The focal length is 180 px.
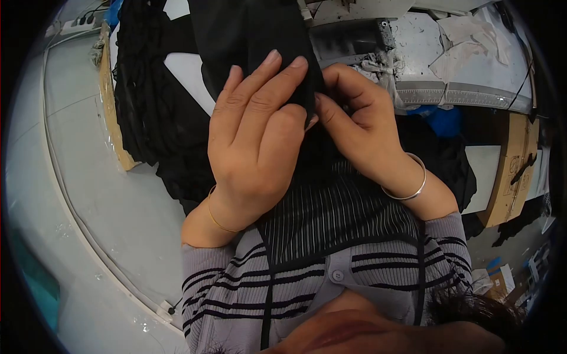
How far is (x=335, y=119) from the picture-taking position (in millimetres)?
147

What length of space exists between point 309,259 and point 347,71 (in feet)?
0.61

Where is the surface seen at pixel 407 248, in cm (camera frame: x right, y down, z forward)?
(14.3, 8.4, 16.5)

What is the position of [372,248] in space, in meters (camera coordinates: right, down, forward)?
(0.097, 0.081, 0.175)

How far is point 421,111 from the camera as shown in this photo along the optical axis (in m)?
0.65

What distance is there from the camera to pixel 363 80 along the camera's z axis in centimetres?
12.3

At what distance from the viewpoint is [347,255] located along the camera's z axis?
6.78 inches

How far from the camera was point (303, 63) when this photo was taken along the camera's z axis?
0.386 feet

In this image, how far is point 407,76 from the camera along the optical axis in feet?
0.56

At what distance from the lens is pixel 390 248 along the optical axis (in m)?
0.17

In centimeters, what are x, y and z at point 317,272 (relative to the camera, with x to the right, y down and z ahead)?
(3.4, 10.0, 16.7)

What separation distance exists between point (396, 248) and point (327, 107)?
16.9cm

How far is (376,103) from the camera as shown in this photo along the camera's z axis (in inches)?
4.98

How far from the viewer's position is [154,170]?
2.057 feet
